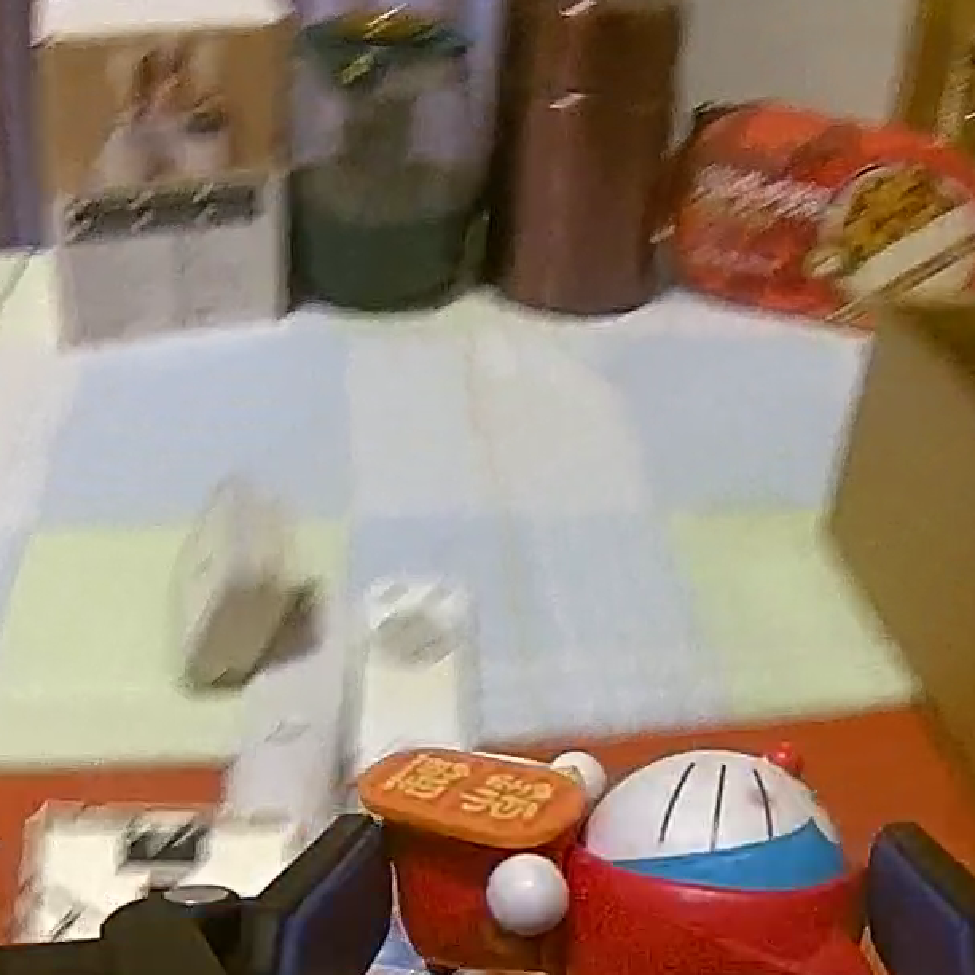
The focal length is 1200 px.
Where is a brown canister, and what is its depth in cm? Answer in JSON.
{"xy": [588, 97], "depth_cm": 64.2}
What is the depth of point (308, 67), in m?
0.60
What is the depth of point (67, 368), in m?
0.60
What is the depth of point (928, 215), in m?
0.71
